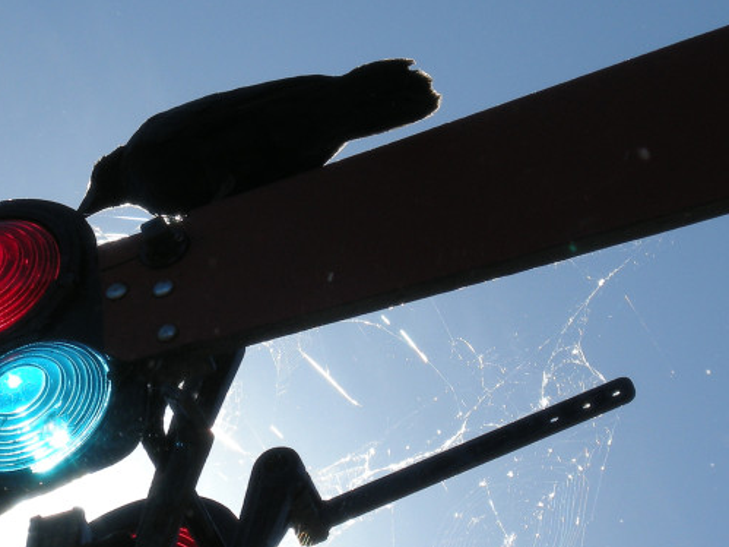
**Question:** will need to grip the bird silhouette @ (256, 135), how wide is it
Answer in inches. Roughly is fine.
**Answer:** Somewhere near 5in.

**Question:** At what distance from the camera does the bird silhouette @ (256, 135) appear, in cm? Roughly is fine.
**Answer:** That's 236cm.

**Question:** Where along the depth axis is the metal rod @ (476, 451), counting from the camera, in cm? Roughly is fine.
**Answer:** 228cm.

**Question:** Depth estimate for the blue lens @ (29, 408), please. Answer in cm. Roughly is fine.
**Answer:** About 207cm.

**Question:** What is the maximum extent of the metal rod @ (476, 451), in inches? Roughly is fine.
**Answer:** 16in.

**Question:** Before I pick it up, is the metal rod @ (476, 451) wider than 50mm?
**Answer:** no

